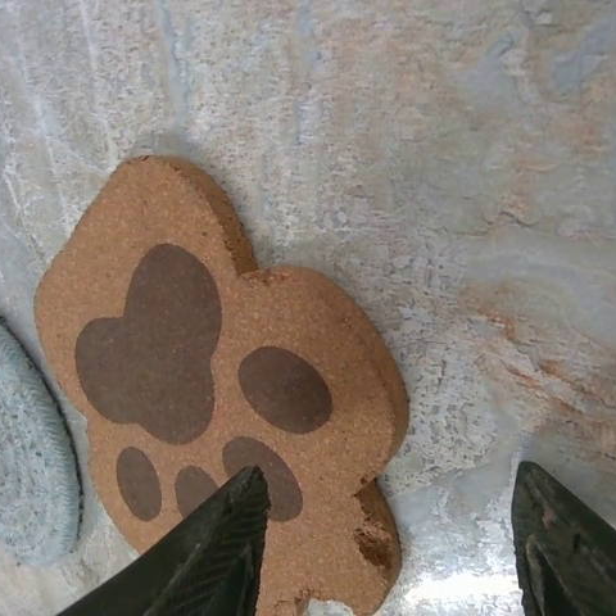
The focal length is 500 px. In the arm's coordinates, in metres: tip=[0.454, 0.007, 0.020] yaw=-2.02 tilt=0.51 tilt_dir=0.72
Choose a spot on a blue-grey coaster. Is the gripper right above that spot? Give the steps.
Blue-grey coaster: at (22, 488)
Going straight down, the gripper lands at: (417, 460)
Error right in the image ≈ -0.156 m
Error up in the image ≈ -0.053 m
Image right, in the arm's axes = (cos(yaw), sin(yaw)) = (cos(-2.02), sin(-2.02)) = (-0.434, -0.901)
Image up, in the arm's axes = (-sin(yaw), cos(yaw)) = (0.901, -0.434)
Move = error right × image right + error up × image up = -0.156 × (-0.434, -0.901) + (-0.053) × (0.901, -0.434) = (0.020, 0.164) m
New position = tip + move = (0.454, 0.007) + (0.020, 0.164) = (0.474, 0.171) m
Length of the move = √(0.020² + 0.164²) = 0.165 m
Lined up (within 0.02 m)? 0.165 ≥ 0.02, so no
